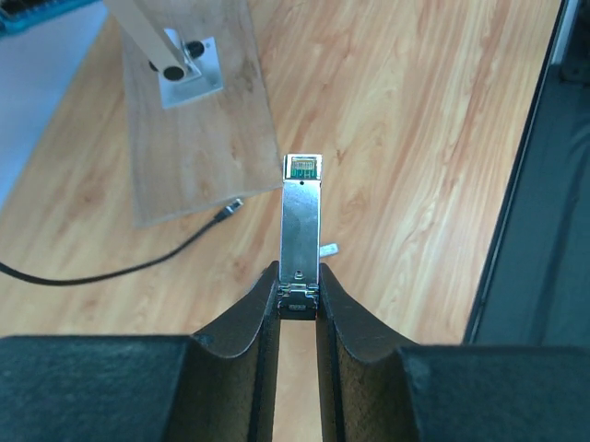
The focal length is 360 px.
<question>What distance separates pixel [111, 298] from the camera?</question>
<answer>0.490 m</answer>
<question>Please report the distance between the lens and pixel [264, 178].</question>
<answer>0.474 m</answer>
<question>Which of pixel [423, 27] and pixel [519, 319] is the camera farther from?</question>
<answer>pixel [423, 27]</answer>
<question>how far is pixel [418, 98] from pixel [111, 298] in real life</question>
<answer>0.495 m</answer>
